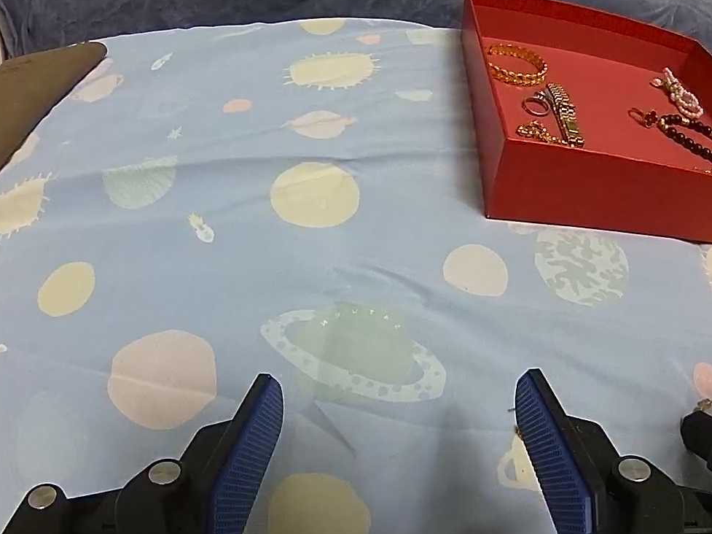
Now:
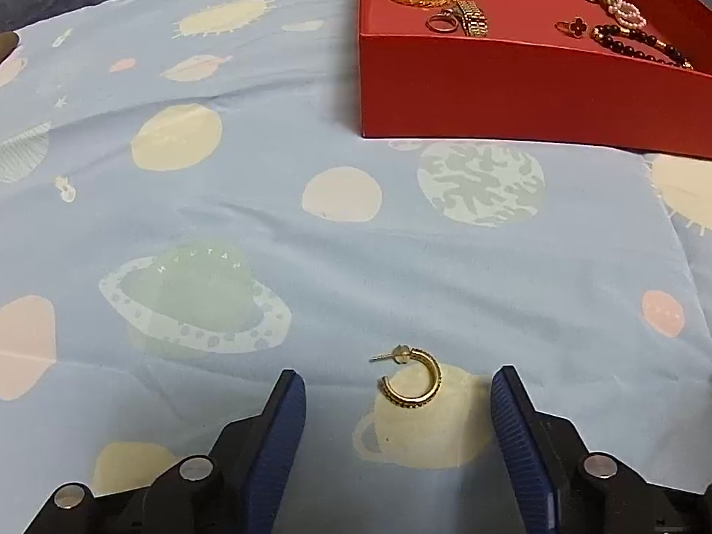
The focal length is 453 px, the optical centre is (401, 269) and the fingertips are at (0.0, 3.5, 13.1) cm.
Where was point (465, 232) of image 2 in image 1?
[572, 310]
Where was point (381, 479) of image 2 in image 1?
[519, 501]
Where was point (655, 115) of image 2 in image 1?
out of view
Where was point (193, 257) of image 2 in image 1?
[355, 315]
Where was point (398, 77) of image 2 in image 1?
[520, 173]
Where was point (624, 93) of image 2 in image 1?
[695, 200]
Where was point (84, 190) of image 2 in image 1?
[222, 233]
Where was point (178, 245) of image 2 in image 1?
[335, 302]
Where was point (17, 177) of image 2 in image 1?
[138, 205]
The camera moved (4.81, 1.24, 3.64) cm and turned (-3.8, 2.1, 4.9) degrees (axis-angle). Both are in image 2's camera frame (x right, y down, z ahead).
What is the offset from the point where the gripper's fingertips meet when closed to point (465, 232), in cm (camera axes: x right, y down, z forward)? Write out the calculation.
In image 1: (572, 310)
Lens distortion: too large to triangulate
Depth by eye ≈ 16.1 cm
Right of the camera = (x - centre x) · depth / focal length = (465 - 401) · 16.1 / 453 = 2.3 cm
Down from the camera = (y - centre y) · depth / focal length = (232 - 269) · 16.1 / 453 = -1.3 cm
Offset = (right, down, depth) - fingertips = (2.3, -1.3, 16.1) - (0.0, 3.5, 13.1) = (2.3, -4.8, 3.0) cm
Is that point where the fingertips would close? no
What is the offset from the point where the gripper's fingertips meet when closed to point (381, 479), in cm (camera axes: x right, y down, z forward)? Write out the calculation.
In image 1: (519, 501)
Lens distortion: too large to triangulate
Depth by eye ≈ 11.2 cm
Right of the camera ≈ -0.5 cm
Down from the camera ≈ 5.6 cm
Offset = (right, down, depth) - fingertips = (-0.5, 5.6, 11.2) - (0.0, 3.5, 13.1) = (-0.5, 2.1, -1.9) cm
Is that point where the fingertips would close? maybe
